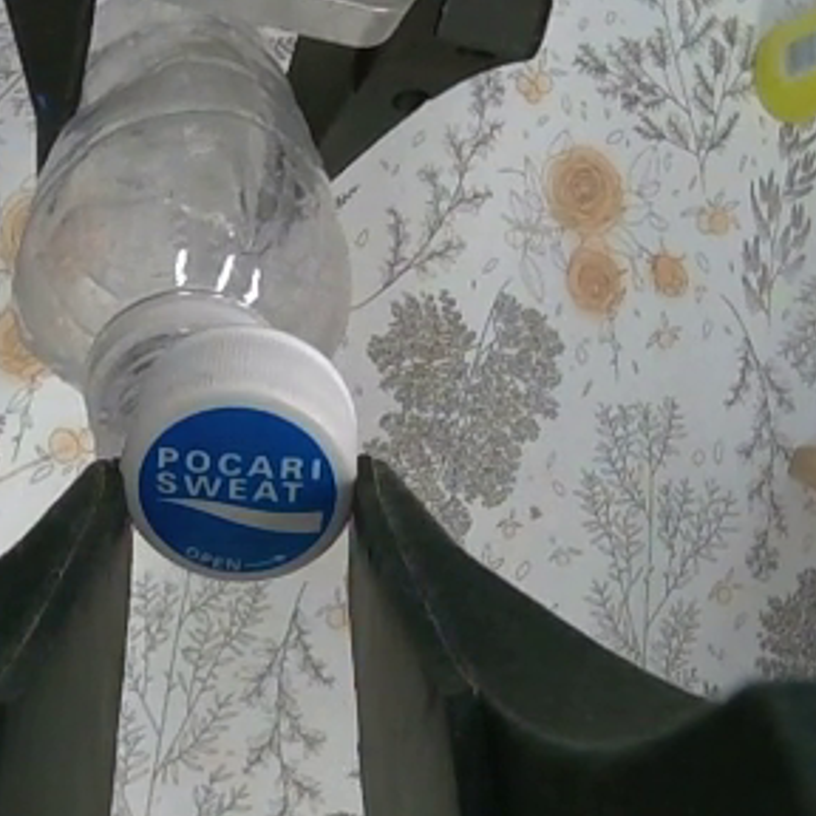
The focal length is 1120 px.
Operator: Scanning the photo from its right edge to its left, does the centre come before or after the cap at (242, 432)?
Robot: before
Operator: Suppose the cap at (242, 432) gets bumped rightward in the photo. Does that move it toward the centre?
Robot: yes
